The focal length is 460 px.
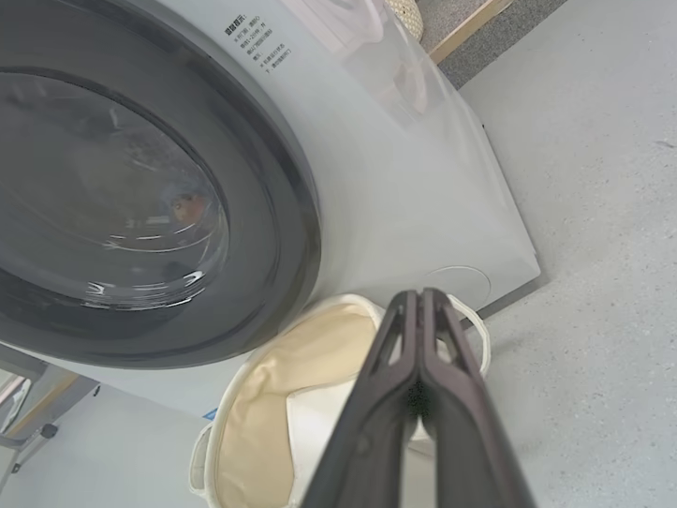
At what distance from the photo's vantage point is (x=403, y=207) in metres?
0.494

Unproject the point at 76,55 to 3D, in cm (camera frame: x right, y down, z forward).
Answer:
(-19.9, -15.1, 37.8)

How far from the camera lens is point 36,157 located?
1.648ft

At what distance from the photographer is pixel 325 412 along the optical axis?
667 mm

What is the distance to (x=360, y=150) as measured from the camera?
0.446 metres

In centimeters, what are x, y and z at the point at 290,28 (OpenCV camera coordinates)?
(-3.9, -18.0, 37.2)

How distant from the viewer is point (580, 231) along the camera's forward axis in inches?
23.39

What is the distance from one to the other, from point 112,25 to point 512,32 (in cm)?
87.0

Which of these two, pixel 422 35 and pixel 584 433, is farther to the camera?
pixel 422 35

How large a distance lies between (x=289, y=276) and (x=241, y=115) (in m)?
0.189

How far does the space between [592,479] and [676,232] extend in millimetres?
298

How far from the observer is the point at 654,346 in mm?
446

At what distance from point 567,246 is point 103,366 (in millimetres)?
633

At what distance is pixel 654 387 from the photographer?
42.7 cm

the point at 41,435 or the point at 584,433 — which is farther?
the point at 41,435

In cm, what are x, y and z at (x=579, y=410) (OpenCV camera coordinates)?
(26.2, 17.5, 47.6)

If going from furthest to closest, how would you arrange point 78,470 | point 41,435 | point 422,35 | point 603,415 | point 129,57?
point 41,435
point 78,470
point 422,35
point 603,415
point 129,57

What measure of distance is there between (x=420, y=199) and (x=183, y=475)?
0.944 meters

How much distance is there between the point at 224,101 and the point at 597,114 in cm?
59.8

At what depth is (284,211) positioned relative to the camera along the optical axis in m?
0.456

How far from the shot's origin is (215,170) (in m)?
0.444

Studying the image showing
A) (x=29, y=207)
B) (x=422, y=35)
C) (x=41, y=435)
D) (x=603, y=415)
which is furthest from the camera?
(x=41, y=435)
